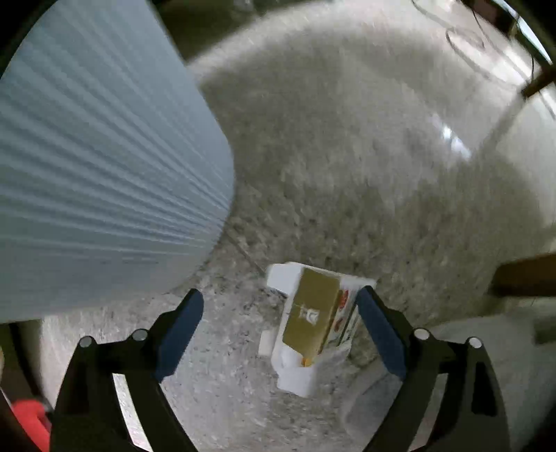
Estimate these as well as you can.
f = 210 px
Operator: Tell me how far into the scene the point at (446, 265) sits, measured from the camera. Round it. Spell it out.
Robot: Seven inches.
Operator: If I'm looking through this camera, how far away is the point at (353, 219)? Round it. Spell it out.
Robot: Eight inches.
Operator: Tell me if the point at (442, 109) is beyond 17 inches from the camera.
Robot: Nope.
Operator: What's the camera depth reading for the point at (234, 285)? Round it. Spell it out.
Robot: Nine inches.
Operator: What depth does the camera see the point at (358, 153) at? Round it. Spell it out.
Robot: Nine inches.
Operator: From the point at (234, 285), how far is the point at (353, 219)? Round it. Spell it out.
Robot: Six inches.
